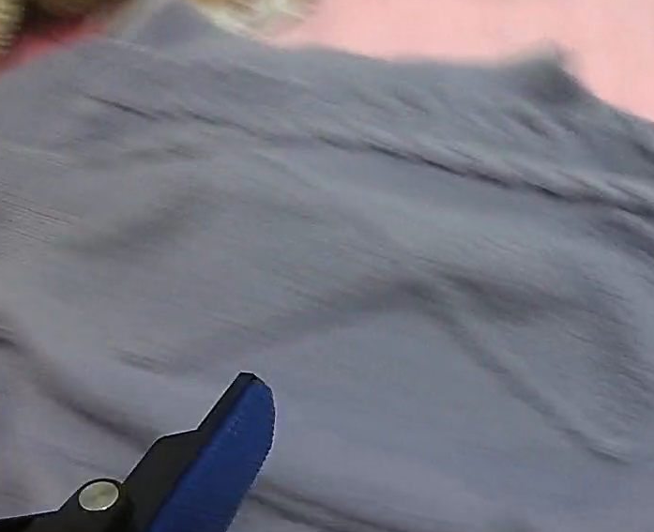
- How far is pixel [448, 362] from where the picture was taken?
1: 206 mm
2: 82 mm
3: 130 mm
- 1
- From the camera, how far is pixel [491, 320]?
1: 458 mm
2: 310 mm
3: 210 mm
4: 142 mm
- 3
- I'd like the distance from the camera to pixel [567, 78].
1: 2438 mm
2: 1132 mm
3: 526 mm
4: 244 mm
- 4
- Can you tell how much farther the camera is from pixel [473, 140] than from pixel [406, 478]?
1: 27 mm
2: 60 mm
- 2
